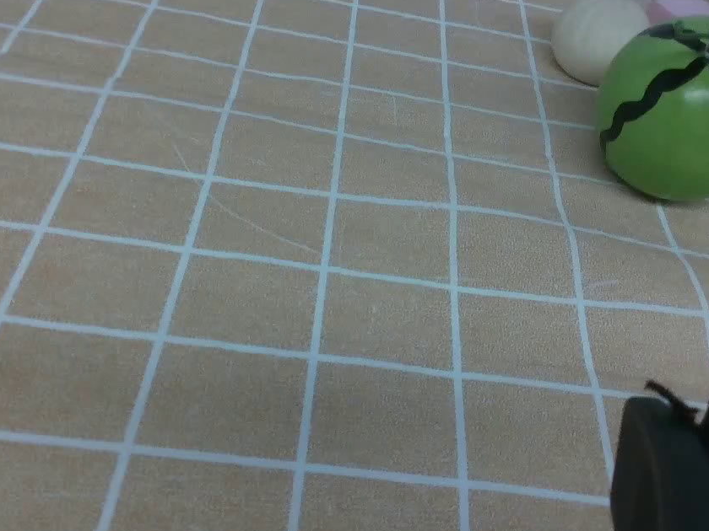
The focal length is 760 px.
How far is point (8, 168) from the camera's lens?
27.5 centimetres

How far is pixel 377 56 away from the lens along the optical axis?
1.219 feet

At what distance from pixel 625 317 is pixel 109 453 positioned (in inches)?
7.13

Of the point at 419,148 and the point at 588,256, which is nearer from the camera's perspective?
the point at 588,256

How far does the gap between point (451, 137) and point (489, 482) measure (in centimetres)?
16.6

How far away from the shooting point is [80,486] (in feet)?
0.660

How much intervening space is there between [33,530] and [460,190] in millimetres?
196

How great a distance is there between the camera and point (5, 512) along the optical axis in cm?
19.4

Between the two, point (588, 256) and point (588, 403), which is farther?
point (588, 256)

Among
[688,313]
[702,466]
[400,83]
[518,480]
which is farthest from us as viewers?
[400,83]

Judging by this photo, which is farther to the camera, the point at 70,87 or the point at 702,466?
the point at 70,87

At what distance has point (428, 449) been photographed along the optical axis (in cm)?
22.5

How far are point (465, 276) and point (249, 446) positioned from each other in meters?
0.104

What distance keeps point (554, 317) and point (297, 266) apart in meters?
0.094

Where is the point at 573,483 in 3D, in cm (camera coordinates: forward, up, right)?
(22.6, -6.5, 6.5)

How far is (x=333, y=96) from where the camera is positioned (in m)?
0.342

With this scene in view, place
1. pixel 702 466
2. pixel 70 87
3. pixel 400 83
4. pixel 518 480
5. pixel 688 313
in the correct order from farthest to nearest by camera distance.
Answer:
pixel 400 83 → pixel 70 87 → pixel 688 313 → pixel 518 480 → pixel 702 466

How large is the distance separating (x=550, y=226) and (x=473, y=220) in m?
0.033

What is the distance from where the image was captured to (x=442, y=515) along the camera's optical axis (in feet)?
0.696

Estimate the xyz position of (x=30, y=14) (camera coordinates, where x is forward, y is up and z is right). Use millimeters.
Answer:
(341, 110, -141)

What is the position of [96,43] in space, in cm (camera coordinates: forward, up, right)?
(33.6, 9.6, -11.1)

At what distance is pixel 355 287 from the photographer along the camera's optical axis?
0.264 metres

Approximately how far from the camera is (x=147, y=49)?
34.1cm
